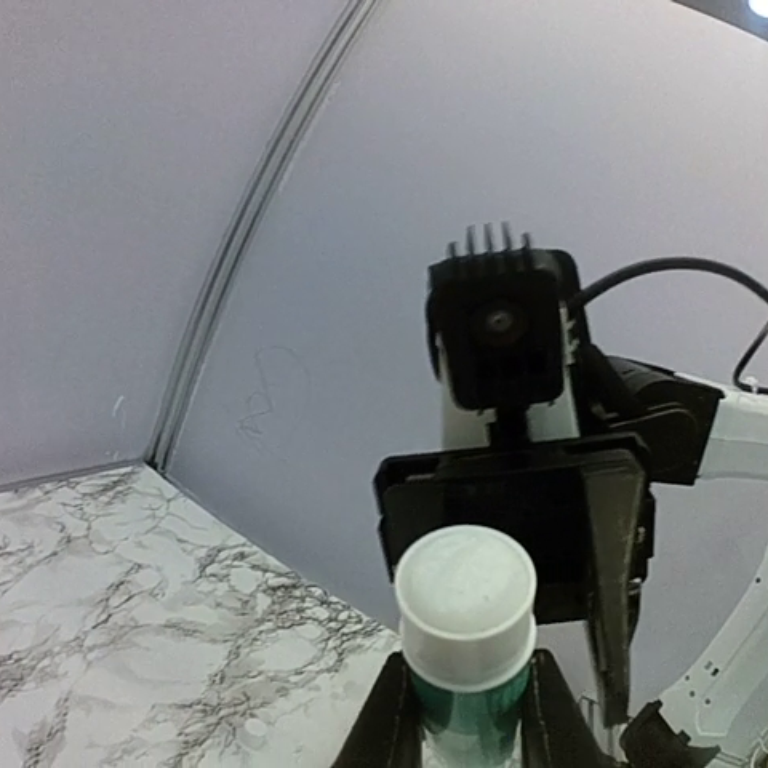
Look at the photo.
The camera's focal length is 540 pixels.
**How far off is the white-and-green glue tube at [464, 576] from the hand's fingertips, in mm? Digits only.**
44

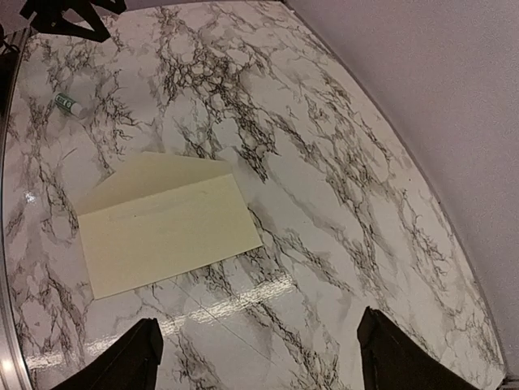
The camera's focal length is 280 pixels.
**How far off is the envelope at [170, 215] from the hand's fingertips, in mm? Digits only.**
272

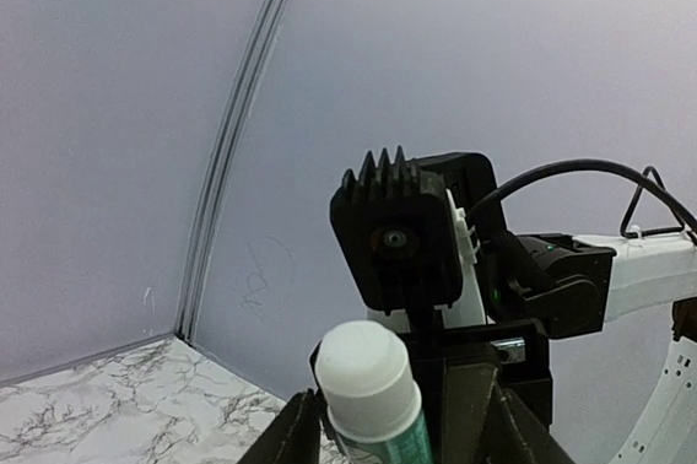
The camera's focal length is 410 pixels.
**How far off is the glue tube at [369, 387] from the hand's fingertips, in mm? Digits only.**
32

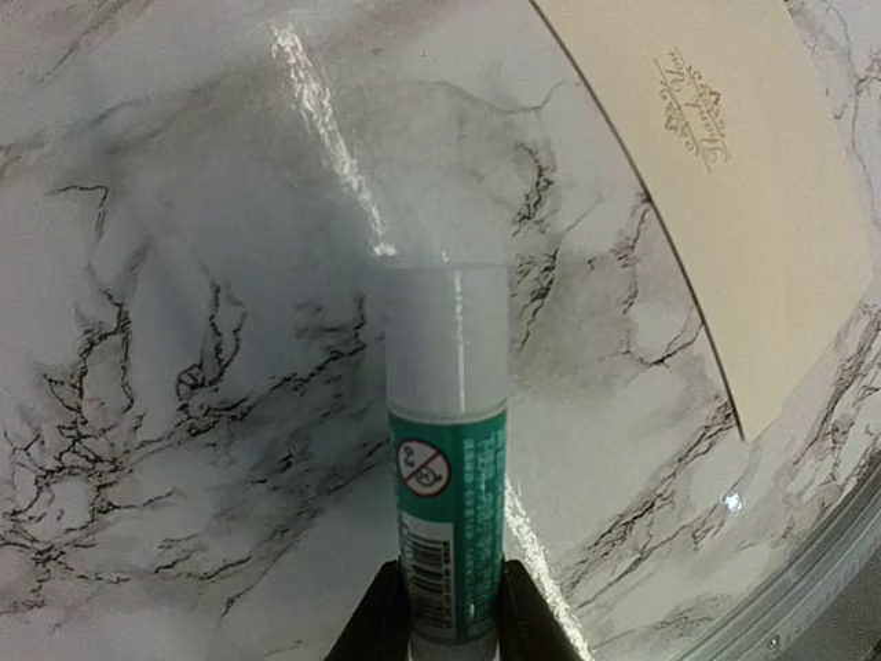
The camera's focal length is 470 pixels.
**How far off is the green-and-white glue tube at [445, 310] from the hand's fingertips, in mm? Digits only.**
64

